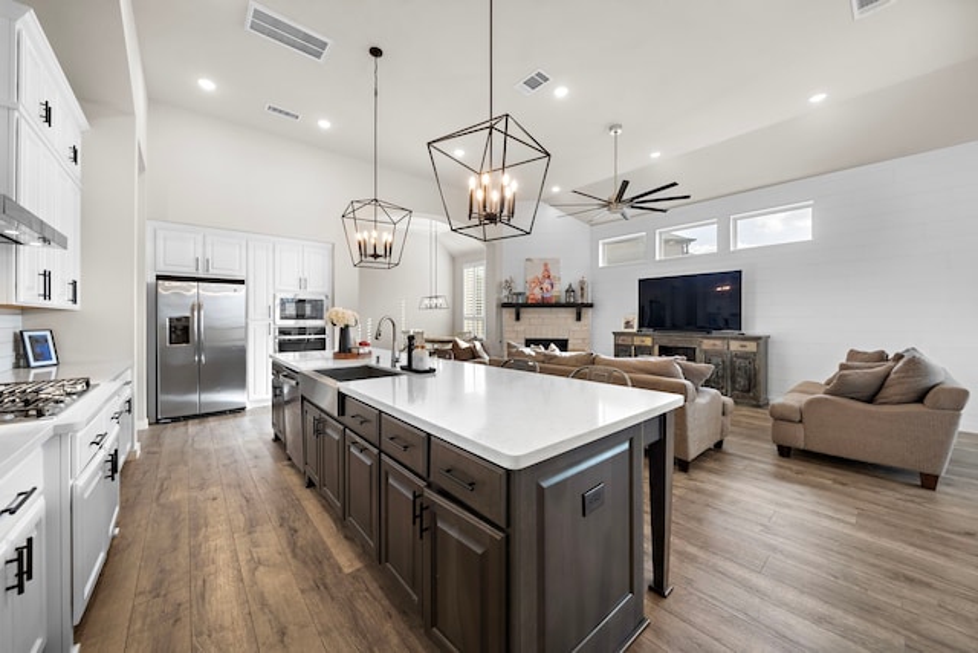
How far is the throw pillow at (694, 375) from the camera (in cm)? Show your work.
Opposite edges: (675, 361), (714, 368)
True size ≈ 35.3 cm
Size in pixels = √((714 − 675)² + (368 − 361)²) = 40 px
Focal length ≈ 390 px
Distance from the camera = focal length × true size / size in pixels = 390 × 35.3 / 40 = 344.2 cm
